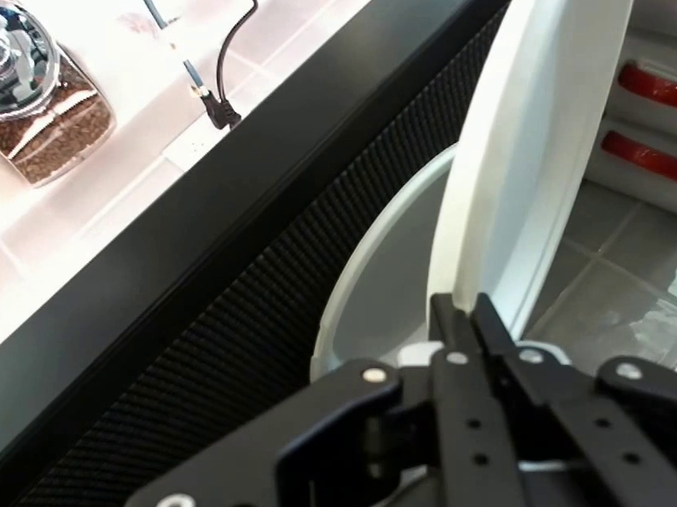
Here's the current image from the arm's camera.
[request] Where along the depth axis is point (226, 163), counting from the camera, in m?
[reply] 0.274
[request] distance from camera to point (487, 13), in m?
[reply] 0.304
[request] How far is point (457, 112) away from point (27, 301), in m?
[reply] 0.615
